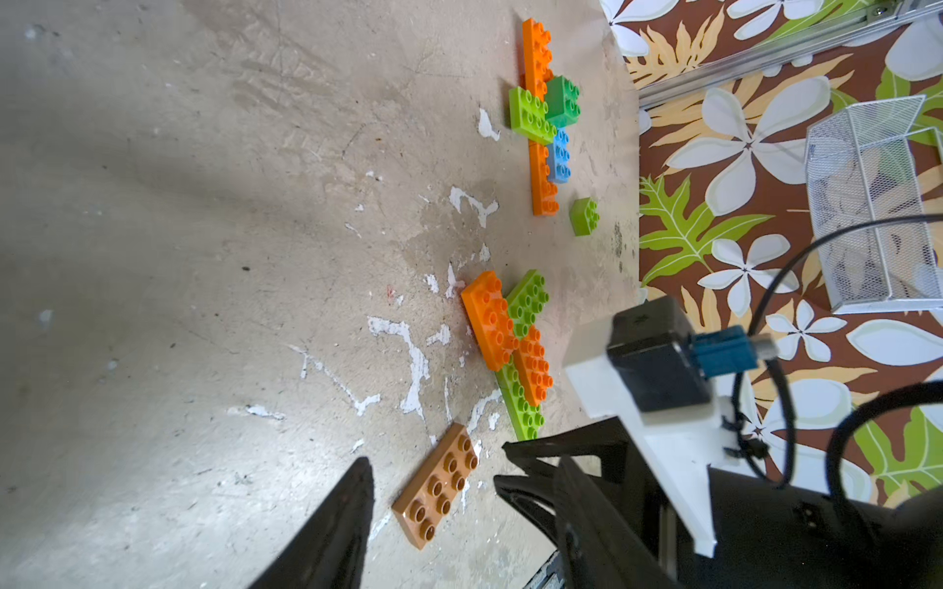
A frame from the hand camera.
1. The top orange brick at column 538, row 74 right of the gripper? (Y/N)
Y
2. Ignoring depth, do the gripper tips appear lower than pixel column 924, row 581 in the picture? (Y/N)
N
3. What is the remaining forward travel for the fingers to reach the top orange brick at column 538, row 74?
28.7 cm
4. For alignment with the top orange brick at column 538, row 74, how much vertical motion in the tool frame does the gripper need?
up: 11.6 cm
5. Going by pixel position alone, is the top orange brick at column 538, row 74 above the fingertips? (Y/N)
Y
